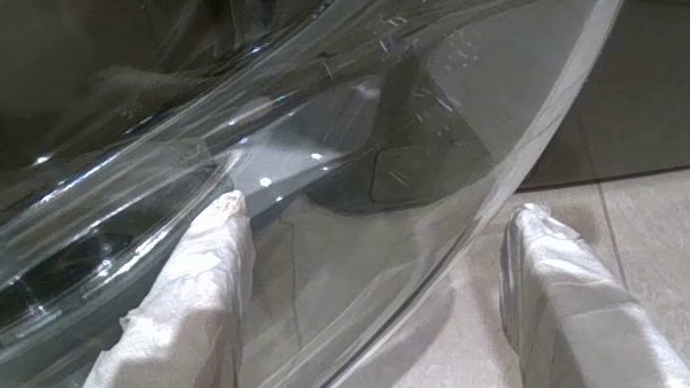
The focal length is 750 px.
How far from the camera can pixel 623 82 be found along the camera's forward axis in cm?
63.9

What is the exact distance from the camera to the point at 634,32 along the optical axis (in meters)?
0.577

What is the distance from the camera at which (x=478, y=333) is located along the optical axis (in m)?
0.766

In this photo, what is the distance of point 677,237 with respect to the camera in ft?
2.656

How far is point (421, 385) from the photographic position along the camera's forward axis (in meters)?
0.742

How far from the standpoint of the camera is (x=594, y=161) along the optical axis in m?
0.774

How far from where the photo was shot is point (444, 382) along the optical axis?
0.743 m

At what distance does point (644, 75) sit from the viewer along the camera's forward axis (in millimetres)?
636
